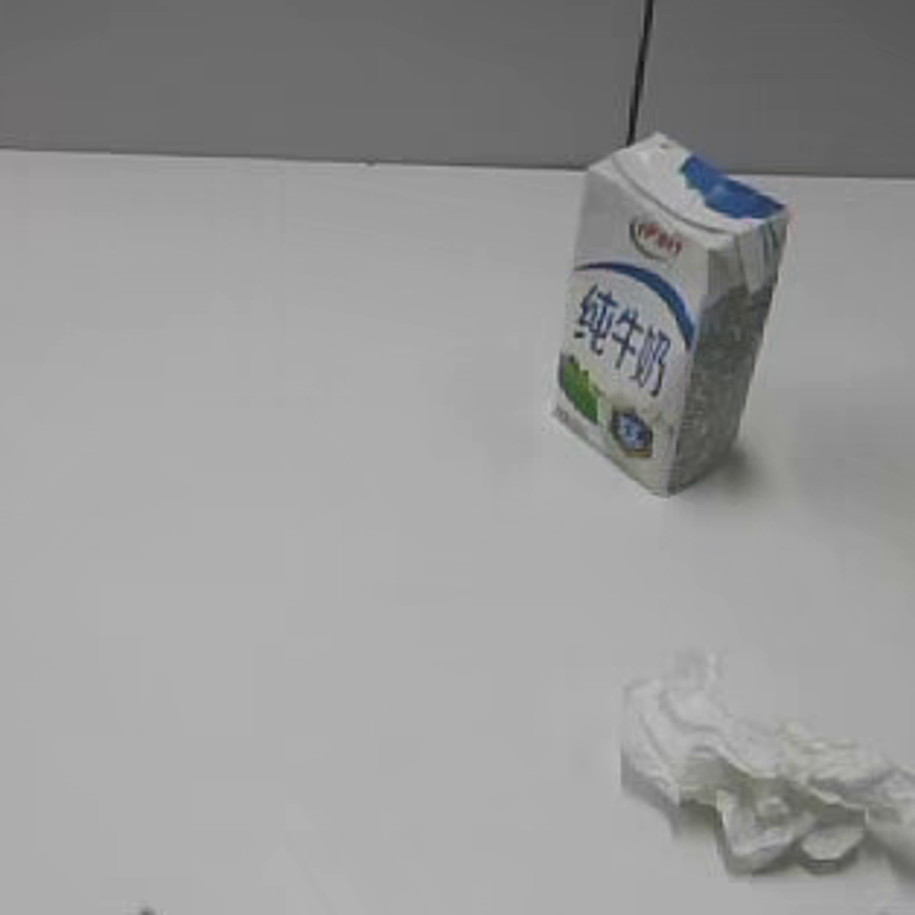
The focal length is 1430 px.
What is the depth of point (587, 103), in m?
0.662
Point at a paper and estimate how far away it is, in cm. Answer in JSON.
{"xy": [799, 794], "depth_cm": 39.1}
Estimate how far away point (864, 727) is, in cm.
44.1
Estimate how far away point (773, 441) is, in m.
0.541
